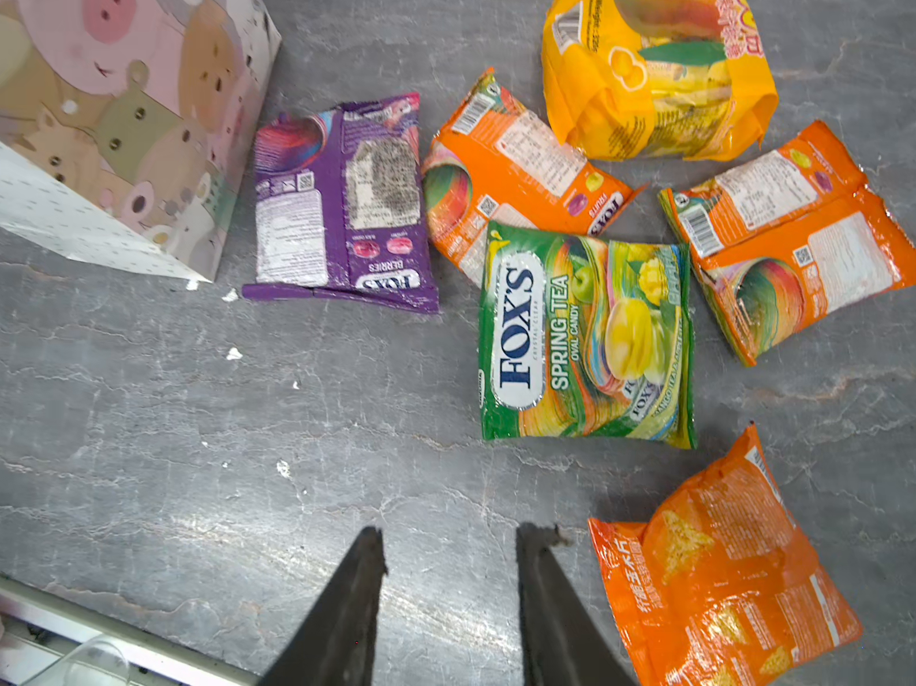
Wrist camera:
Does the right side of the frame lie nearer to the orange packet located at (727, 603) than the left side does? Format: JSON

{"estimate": "yes"}

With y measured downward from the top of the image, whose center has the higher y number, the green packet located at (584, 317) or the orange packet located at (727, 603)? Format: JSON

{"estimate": "the orange packet"}

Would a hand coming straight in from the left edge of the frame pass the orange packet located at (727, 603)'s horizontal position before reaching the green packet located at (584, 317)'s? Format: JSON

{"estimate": "no"}

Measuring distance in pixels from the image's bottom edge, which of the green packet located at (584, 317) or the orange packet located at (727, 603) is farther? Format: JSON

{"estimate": "the green packet"}

